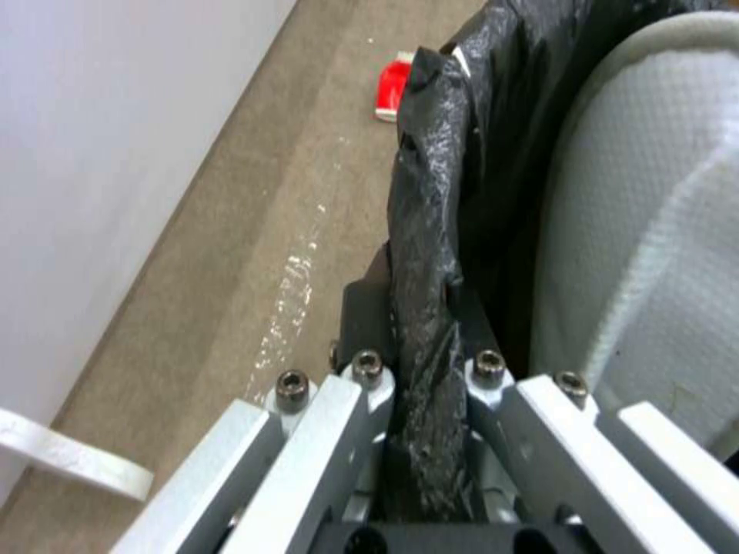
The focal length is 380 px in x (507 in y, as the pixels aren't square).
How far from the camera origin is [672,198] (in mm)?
122

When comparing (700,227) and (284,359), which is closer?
(700,227)

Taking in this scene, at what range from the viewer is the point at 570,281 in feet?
0.509

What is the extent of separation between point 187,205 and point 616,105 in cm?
65.8

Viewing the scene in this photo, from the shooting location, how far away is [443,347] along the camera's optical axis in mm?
97

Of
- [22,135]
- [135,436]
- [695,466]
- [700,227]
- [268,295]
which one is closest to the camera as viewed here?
[695,466]

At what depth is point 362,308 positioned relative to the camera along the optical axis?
4.53 inches

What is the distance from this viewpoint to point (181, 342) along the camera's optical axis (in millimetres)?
542

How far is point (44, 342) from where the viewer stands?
43.2 cm

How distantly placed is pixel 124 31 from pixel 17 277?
0.247 m

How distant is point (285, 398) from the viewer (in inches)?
3.58

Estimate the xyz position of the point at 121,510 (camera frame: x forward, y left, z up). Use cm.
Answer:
(44.6, 29.7, -20.7)

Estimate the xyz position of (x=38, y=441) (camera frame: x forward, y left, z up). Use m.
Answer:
(0.399, 0.353, -0.130)

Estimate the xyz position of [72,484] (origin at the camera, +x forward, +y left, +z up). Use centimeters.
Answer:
(45.3, 36.0, -18.6)

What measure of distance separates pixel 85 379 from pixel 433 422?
0.579m

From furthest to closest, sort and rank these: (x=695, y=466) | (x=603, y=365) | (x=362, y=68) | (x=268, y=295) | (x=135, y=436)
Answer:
(x=362, y=68) > (x=268, y=295) > (x=135, y=436) > (x=603, y=365) > (x=695, y=466)

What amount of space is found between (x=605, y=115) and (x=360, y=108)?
70.5cm

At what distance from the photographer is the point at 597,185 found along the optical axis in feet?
0.469

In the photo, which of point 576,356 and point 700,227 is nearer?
point 700,227

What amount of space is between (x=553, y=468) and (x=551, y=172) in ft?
0.384

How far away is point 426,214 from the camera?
0.107 meters

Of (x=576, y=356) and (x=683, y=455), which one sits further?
(x=576, y=356)

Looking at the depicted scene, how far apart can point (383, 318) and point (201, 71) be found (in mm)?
640
